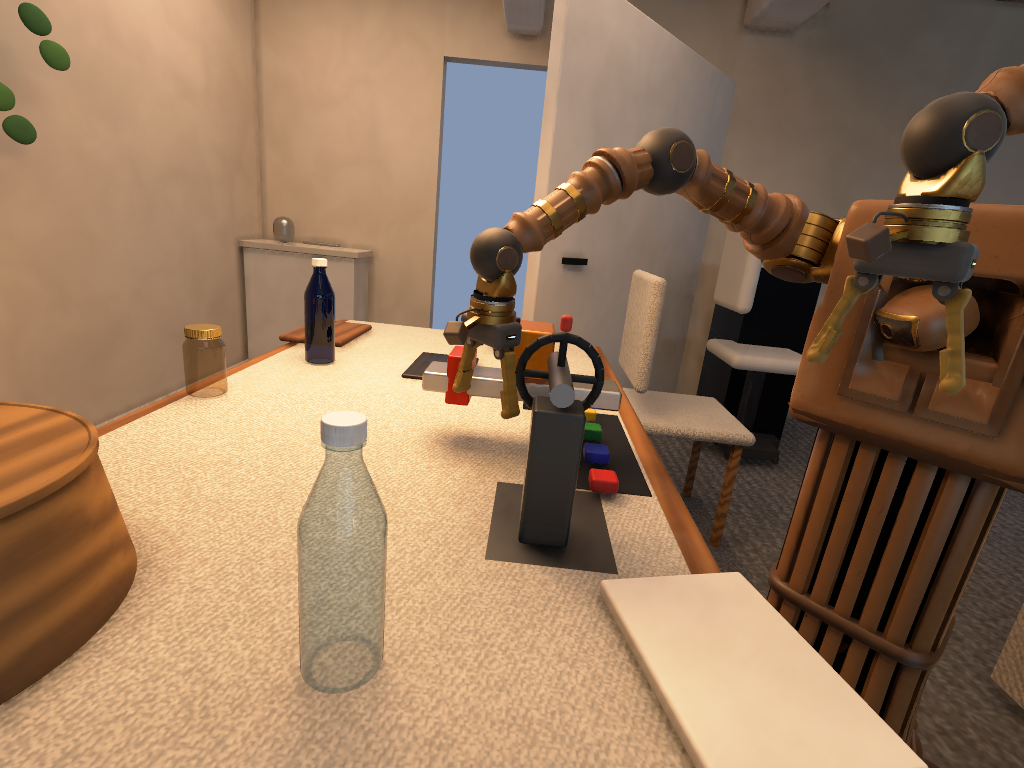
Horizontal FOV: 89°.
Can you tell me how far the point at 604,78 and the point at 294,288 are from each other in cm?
228.2

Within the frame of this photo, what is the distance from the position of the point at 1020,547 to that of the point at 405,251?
11.998 feet

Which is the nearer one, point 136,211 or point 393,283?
point 136,211

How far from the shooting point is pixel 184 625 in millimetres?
459

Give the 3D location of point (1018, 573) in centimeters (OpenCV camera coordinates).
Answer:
(204.8, 76.6, 210.7)

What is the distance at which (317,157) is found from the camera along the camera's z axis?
3468 millimetres

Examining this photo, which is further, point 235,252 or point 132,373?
point 235,252

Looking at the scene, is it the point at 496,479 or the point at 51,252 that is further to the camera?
the point at 51,252

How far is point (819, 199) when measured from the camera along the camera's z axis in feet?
11.13

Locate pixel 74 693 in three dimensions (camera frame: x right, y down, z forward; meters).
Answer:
(-0.325, 0.230, 0.387)

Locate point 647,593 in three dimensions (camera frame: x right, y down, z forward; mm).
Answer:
(139, 215, 535)

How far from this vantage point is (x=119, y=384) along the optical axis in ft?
8.15

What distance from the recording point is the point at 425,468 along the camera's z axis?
79.4 centimetres

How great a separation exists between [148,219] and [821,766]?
3.15m

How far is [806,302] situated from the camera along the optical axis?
2.90 metres

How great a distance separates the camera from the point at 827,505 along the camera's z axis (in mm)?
862

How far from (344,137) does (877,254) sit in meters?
3.63

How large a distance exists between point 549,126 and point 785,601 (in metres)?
1.87

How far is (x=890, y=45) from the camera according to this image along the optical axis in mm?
3136

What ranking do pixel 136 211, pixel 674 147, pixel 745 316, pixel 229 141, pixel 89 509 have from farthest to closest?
pixel 229 141 → pixel 745 316 → pixel 136 211 → pixel 674 147 → pixel 89 509

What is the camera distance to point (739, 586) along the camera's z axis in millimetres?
561

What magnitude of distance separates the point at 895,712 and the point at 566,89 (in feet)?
7.03

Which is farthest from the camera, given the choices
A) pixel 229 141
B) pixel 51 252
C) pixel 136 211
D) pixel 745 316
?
pixel 229 141
